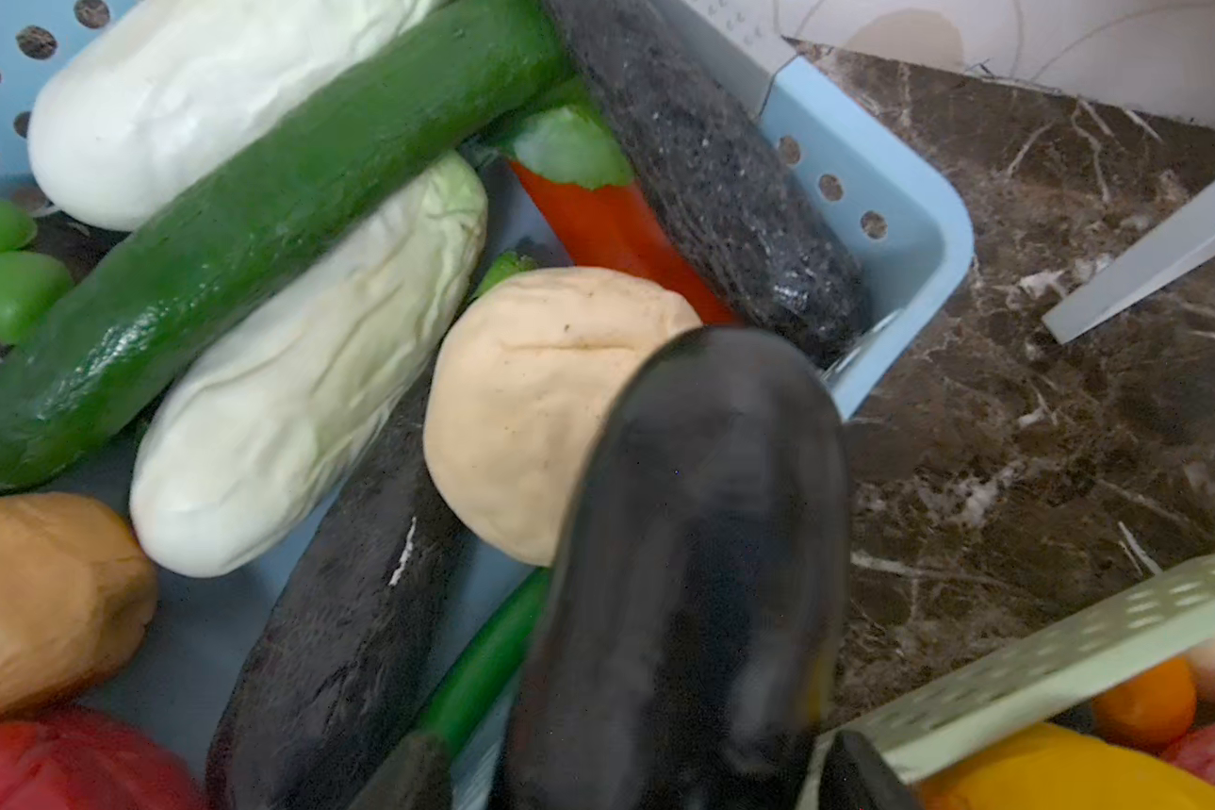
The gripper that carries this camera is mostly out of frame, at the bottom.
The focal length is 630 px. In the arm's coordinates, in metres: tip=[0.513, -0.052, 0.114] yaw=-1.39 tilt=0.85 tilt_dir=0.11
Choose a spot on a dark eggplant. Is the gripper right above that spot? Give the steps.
Dark eggplant: pixel (684, 591)
Going straight down, the gripper lands at: (625, 778)
Gap right in the picture ≈ 0.004 m
Gap up in the picture ≈ 0.022 m
Picture right, in the arm's axes = (cos(yaw), sin(yaw)) = (cos(-1.39), sin(-1.39)) = (0.180, -0.984)
Picture up, in the arm's axes = (-sin(yaw), cos(yaw)) = (0.984, 0.180)
Move = gap right · picture right + gap up · picture up = 0.004 · (0.180, -0.984) + 0.022 · (0.984, 0.180) = (0.022, 0.000) m
Goal = tip + move = (0.513, -0.052) + (0.022, 0.000) = (0.535, -0.052) m
Distance to move = √(0.022² + 0.000²) = 0.022 m
Lined up (within 0.02 m)? 0.022 ≥ 0.02, so no
